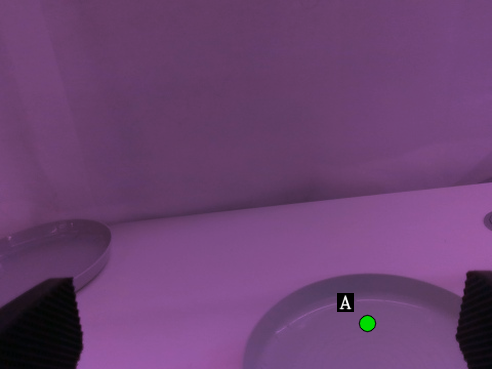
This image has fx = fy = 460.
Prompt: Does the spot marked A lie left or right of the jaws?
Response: right

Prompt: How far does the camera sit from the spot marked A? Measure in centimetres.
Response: ~38.0 cm

